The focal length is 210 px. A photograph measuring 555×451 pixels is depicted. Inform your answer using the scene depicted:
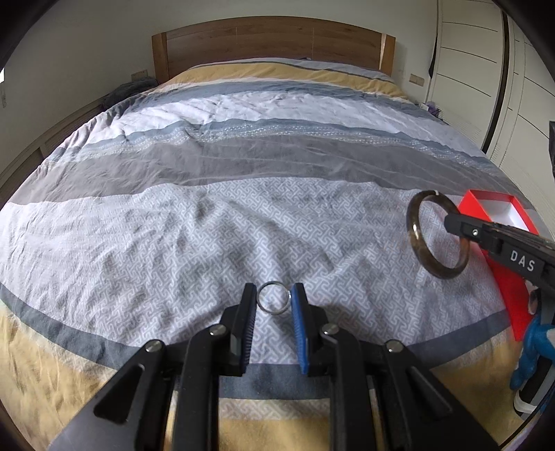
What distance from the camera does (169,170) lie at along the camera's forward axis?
0.255 metres

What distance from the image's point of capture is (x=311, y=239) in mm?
177

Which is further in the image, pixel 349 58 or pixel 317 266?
pixel 349 58

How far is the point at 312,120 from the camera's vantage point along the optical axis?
40.7 centimetres

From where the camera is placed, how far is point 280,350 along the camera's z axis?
11.6 cm

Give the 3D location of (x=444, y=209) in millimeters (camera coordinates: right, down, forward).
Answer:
(155, -22, 148)

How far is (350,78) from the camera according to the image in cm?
95.1

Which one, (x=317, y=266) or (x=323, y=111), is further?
(x=323, y=111)

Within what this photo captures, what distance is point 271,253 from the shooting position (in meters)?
0.164

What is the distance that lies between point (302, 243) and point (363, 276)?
0.056 meters

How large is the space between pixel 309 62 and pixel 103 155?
1.262m

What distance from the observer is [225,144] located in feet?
1.012

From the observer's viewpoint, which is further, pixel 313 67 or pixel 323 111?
pixel 313 67

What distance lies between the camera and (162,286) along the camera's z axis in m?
0.141

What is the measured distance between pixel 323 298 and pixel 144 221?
0.593 ft

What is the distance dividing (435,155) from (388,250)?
0.354m

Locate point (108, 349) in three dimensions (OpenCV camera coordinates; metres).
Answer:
(-0.122, 0.084, 0.102)
